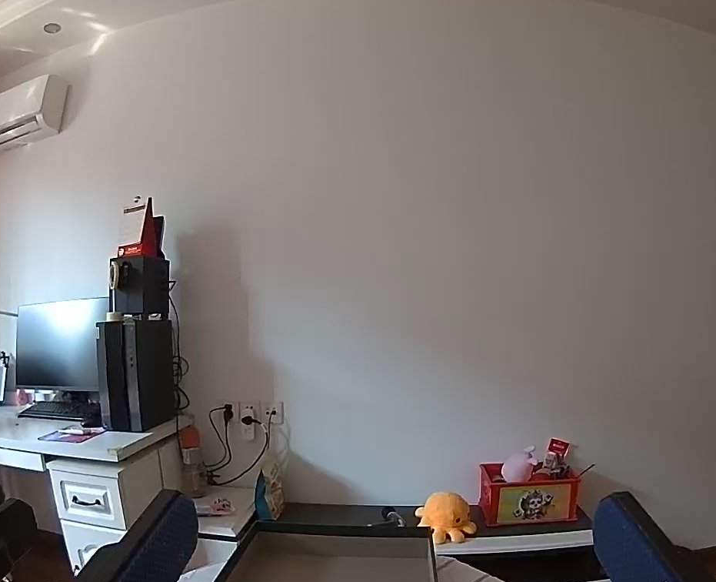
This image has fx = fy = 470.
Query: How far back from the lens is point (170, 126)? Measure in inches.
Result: 73.6 in
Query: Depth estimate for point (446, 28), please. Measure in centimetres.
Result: 180.9 cm
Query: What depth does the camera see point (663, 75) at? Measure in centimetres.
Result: 170.7 cm
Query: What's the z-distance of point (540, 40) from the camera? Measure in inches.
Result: 69.7 in
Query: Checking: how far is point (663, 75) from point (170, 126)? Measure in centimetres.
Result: 221.2 cm
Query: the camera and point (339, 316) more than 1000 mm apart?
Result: Yes
